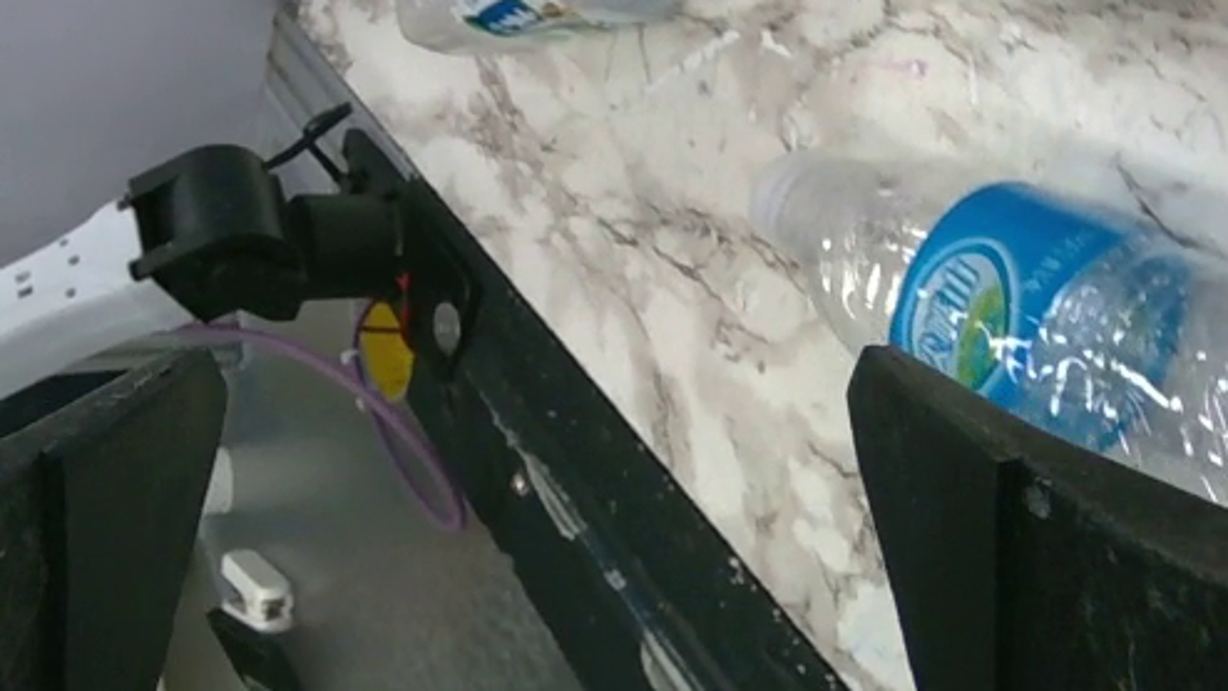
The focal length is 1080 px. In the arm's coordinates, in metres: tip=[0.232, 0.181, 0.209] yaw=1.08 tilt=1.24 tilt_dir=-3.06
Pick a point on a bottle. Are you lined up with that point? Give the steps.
Bottle: at (1182, 369)
Spot straight below the gripper: (1161, 323)
Offset right in the image ≈ -0.004 m
Offset up in the image ≈ -0.011 m
Image right, in the arm's axes = (cos(yaw), sin(yaw)) = (cos(1.08), sin(1.08)) = (0.471, 0.882)
Image up, in the arm's axes = (-sin(yaw), cos(yaw)) = (-0.882, 0.471)
Move = offset right × image right + offset up × image up = -0.004 × (0.471, 0.882) + (-0.011) × (-0.882, 0.471) = (0.008, -0.009) m
Target = tip + move = (0.232, 0.181) + (0.008, -0.009) = (0.240, 0.172) m
Length of the move = √(0.008² + (-0.009)²) = 0.012 m
Lined up (within 0.02 m)? 0.012 < 0.02, so yes
